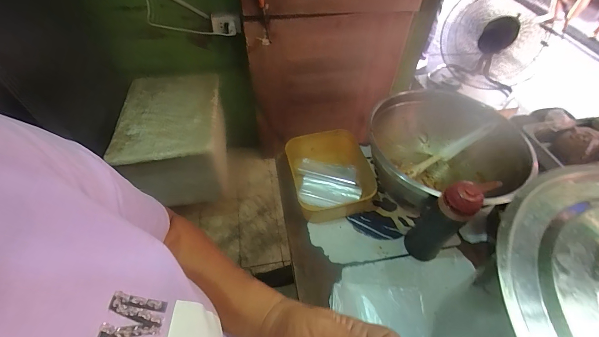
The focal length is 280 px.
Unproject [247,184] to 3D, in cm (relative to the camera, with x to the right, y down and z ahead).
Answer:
(-31.7, 9.7, 172.6)

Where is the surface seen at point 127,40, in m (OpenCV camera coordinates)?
(-0.784, -0.586, 1.300)

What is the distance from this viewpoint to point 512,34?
149.9cm

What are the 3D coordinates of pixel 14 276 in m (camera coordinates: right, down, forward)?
(-0.152, 0.058, 0.152)

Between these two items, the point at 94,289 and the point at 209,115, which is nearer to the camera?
the point at 94,289

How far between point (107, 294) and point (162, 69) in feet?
4.853

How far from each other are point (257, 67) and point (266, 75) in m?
0.066

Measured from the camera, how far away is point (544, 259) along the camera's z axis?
24.2 centimetres

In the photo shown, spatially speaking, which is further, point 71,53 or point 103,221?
point 71,53

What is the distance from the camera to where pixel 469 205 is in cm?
39.4

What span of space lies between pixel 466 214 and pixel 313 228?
0.286m

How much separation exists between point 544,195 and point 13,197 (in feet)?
1.389

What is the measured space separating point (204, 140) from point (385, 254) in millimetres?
785

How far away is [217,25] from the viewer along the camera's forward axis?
4.073 feet

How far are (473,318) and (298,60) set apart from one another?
4.147 ft

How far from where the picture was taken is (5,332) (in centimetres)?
14.0

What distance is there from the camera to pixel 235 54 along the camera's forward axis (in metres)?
1.355

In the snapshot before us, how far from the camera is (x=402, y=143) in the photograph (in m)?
0.714

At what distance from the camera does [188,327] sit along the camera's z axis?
7.84 inches

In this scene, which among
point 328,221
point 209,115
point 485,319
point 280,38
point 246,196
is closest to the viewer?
point 485,319

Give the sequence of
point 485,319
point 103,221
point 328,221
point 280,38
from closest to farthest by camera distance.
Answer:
1. point 103,221
2. point 485,319
3. point 328,221
4. point 280,38

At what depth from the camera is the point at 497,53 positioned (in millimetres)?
1621

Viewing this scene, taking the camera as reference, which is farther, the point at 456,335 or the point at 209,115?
the point at 209,115
